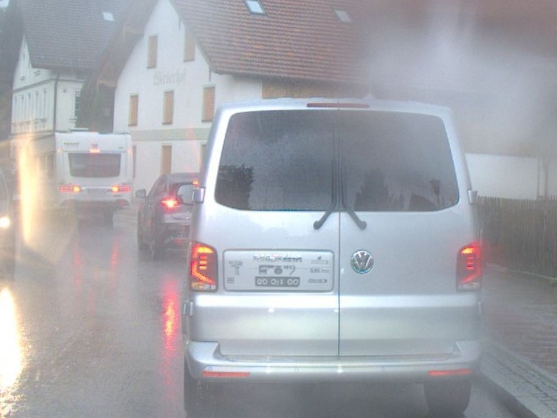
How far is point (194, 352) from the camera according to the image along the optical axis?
6.50 m

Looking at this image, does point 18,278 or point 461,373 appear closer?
point 461,373

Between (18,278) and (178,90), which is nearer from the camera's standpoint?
(18,278)

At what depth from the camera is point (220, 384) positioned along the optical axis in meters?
6.53

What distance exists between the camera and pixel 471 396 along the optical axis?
659cm

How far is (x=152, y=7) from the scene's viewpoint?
48.0m

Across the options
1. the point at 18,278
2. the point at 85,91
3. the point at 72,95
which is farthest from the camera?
the point at 72,95

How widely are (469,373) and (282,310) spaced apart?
1137 mm

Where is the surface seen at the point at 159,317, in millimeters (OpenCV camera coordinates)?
(-665, 579, 6538)

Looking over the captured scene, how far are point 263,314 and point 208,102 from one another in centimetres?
3712

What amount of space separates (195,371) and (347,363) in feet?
2.88

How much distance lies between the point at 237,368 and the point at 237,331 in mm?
199

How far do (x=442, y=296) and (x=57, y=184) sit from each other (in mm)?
28344

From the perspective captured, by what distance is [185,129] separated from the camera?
45.0 m

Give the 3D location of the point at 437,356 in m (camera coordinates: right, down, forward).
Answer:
(0.92, 0.81, 6.63)

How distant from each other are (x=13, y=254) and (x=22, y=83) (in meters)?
56.6

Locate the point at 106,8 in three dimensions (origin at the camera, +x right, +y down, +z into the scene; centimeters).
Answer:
(-1058, -1178, 7146)

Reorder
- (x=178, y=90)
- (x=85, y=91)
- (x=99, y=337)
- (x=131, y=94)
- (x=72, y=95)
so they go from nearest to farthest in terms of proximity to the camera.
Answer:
(x=99, y=337)
(x=178, y=90)
(x=131, y=94)
(x=85, y=91)
(x=72, y=95)

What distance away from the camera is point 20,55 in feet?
248

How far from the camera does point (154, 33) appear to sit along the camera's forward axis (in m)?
48.1

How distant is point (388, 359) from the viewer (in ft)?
21.7

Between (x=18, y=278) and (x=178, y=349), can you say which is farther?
(x=18, y=278)

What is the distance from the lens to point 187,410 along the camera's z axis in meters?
6.50
